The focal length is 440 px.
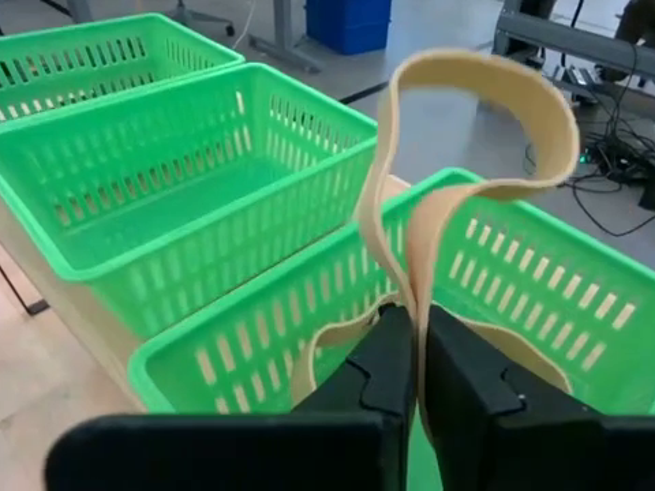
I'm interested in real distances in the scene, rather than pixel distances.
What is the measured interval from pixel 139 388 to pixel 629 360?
172 mm

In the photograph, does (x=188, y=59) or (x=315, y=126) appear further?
(x=188, y=59)

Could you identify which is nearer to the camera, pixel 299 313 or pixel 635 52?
pixel 299 313

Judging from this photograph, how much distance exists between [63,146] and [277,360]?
0.15 metres

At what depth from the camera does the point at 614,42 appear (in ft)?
6.14

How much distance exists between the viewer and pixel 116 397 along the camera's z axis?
332 millimetres

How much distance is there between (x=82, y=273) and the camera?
14.5 cm

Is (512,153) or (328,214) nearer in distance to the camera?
(328,214)

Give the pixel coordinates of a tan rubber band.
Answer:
[476,150]

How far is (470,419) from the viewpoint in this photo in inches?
2.54

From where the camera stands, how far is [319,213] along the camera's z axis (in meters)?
0.22

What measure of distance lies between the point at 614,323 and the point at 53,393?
362 mm

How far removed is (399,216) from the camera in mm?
183

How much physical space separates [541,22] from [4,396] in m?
2.43

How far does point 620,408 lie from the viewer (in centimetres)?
15.5

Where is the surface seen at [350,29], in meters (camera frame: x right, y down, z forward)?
(0.147, -1.374, 2.803)

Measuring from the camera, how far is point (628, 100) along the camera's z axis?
201.7 cm

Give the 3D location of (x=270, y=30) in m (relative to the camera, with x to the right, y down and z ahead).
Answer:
(-0.382, -1.475, 3.079)
